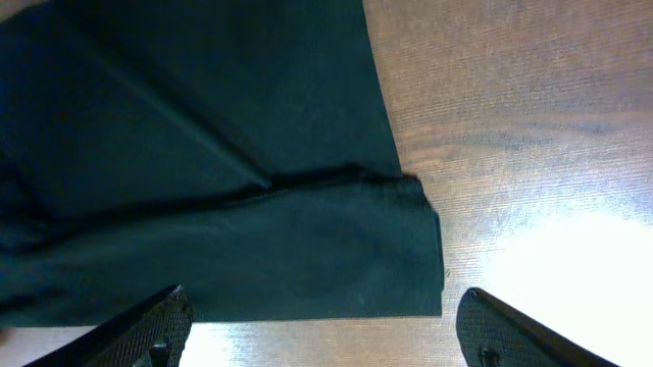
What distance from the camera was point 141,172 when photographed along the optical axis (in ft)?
1.005

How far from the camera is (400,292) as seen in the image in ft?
0.882

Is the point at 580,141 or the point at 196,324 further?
the point at 196,324

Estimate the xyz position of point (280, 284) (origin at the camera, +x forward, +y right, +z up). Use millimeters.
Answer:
(295, -39, -92)

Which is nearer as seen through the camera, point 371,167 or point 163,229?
point 371,167

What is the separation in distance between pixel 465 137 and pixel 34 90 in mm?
393

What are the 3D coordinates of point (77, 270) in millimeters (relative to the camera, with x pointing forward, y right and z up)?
(352, -264, -95)

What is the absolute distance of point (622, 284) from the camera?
0.228 meters

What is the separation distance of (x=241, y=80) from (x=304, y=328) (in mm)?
223

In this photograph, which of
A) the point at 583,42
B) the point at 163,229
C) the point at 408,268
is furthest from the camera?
the point at 163,229

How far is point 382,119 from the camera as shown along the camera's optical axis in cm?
24.4

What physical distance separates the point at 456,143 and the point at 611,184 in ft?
0.336

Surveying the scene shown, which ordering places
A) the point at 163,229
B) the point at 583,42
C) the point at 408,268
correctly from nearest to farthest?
the point at 583,42, the point at 408,268, the point at 163,229

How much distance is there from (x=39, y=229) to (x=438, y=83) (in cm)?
42.1

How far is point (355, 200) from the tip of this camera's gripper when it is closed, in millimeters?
170

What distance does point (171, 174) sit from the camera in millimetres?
299

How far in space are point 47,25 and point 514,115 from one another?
39.8 cm

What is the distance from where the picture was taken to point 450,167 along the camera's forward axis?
0.240m

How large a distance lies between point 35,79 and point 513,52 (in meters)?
0.412

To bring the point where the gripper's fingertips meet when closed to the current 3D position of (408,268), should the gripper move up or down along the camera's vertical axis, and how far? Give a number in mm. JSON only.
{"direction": "down", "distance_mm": 34}

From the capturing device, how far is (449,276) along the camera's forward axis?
257 millimetres

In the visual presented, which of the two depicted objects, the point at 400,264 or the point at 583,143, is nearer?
the point at 583,143

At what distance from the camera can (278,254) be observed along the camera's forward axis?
289 millimetres

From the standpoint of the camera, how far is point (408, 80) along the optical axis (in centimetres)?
23.5

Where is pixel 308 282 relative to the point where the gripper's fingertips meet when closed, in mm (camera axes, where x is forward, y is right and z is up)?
(193, -13, -53)

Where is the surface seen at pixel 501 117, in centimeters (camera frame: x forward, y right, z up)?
(22.5, 12.2, 4.4)

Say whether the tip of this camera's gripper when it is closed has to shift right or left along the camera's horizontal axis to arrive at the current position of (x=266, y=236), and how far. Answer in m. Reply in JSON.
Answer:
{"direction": "left", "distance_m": 0.049}
